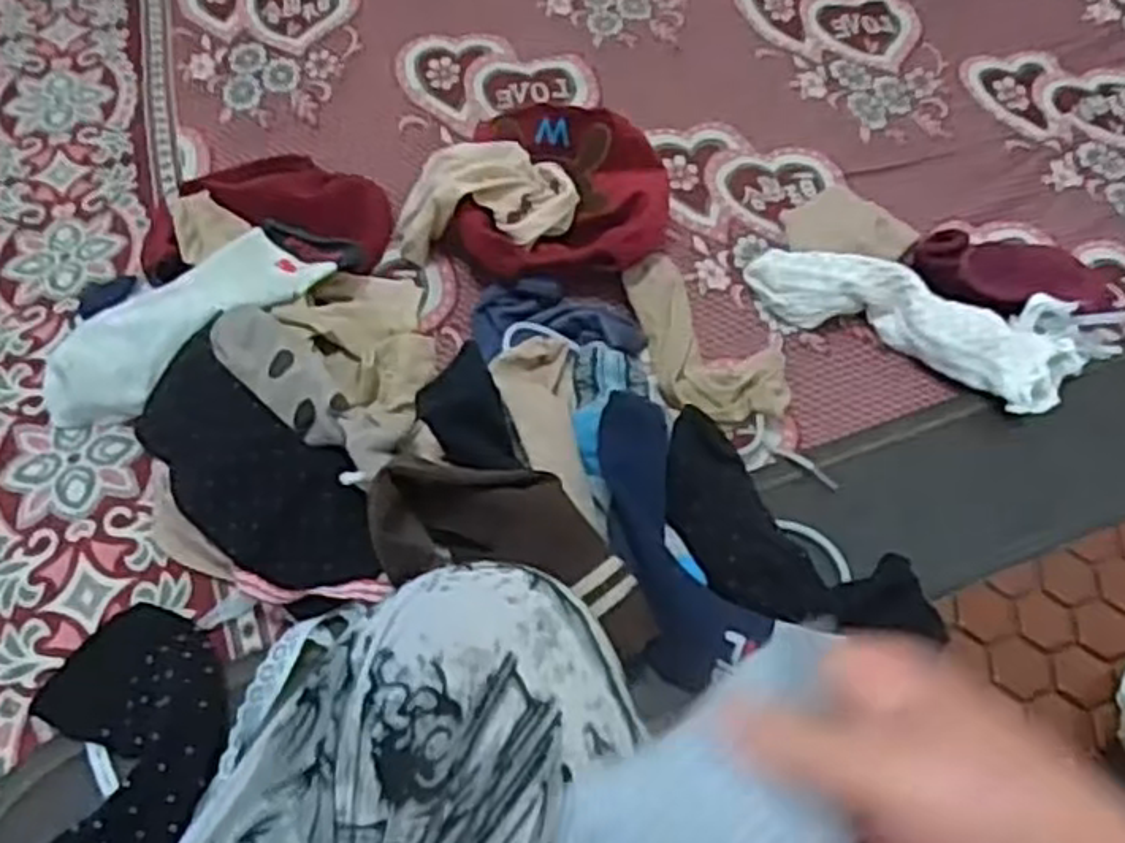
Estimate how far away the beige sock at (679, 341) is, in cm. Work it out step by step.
Edges: (622, 277), (788, 407)
Physical size ≈ 14.1 cm
Apparent size = √((788 − 622)² + (407 − 277)²) = 211 px
Focal length ≈ 1030 px
Depth = focal length × physical size ÷ apparent size = 1030 × 14.1 ÷ 211 = 68.8 cm
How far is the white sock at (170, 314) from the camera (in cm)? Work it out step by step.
Edges: (49, 419), (282, 249)
Physical size ≈ 18.0 cm
Apparent size = √((282 − 49)² + (419 − 249)²) = 288 px
Depth = focal length × physical size ÷ apparent size = 1030 × 18.0 ÷ 288 = 64.4 cm
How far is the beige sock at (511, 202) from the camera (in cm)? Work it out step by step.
Edges: (395, 228), (579, 195)
Physical size ≈ 13.0 cm
Apparent size = √((579 − 395)² + (228 − 195)²) = 187 px
Depth = focal length × physical size ÷ apparent size = 1030 × 13.0 ÷ 187 = 71.6 cm
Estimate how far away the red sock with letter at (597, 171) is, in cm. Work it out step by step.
Edges: (447, 225), (669, 224)
Physical size ≈ 15.4 cm
Apparent size = √((669 − 447)² + (225 − 224)²) = 222 px
Depth = focal length × physical size ÷ apparent size = 1030 × 15.4 ÷ 222 = 71.5 cm
